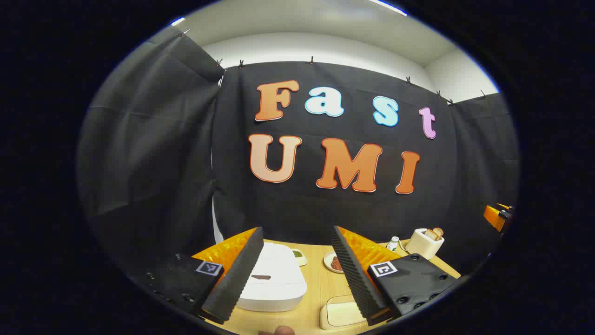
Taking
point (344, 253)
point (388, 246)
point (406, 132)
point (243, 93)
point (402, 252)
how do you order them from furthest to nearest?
point (243, 93), point (406, 132), point (402, 252), point (388, 246), point (344, 253)

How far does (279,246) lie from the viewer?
486 millimetres

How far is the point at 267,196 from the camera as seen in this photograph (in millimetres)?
883

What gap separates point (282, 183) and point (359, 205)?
1.580ft

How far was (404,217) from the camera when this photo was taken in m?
0.77

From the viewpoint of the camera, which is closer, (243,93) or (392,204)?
(392,204)

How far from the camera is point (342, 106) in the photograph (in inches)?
31.31

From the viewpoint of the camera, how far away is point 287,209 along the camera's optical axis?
0.87m

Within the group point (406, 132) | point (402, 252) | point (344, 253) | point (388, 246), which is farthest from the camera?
point (406, 132)

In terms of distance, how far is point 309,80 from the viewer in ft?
2.65

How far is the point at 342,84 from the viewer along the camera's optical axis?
786mm

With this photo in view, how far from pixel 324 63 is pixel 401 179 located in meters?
1.04

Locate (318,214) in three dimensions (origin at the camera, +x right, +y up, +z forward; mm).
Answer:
(123, -307, 838)

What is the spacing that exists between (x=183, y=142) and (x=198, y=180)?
30.1cm

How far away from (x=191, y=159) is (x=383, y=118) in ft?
3.97

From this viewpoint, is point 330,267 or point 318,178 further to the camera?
point 318,178

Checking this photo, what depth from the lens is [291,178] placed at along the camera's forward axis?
2.786 feet

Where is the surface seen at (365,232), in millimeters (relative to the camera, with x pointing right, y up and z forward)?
(437, -470, 807)

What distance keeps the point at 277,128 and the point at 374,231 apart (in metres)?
0.97

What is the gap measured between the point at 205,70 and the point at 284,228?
133.9 cm

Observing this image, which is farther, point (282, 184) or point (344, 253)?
point (282, 184)

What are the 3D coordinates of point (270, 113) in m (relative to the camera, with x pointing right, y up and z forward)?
(-0.168, 0.385, 0.849)

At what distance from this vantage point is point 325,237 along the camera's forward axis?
0.84m
